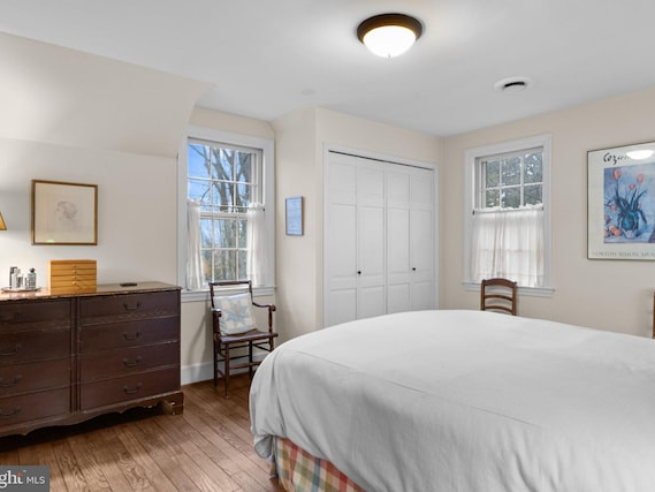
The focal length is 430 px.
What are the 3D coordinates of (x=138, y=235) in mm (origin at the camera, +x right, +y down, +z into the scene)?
(-1582, -87, 3654)

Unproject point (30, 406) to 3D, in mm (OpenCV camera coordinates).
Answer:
(-1822, 983, 2691)

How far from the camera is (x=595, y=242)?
3.73 m

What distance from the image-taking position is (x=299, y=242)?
4141mm

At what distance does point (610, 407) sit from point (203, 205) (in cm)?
353

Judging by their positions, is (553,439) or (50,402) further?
(50,402)

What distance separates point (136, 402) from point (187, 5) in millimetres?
2566

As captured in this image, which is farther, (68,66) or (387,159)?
(387,159)

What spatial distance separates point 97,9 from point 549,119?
3.75 meters

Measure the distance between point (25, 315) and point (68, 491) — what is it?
1.07 m

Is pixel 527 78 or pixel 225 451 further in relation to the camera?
pixel 527 78

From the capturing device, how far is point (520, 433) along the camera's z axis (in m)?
1.24

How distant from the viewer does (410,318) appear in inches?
107

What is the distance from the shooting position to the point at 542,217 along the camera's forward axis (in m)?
4.13

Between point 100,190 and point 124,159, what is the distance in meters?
0.32

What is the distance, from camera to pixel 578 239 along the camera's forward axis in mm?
3852

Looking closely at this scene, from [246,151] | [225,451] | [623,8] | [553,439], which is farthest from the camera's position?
[246,151]

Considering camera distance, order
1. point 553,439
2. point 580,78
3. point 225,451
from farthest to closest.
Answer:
point 580,78, point 225,451, point 553,439

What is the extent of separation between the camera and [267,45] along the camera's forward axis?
2731 millimetres

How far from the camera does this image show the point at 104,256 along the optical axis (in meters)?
3.48

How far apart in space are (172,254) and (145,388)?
1.19 meters

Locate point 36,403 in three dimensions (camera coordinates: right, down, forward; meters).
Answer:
(-1.80, 0.98, 2.71)

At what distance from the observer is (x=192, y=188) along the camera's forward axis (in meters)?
4.04
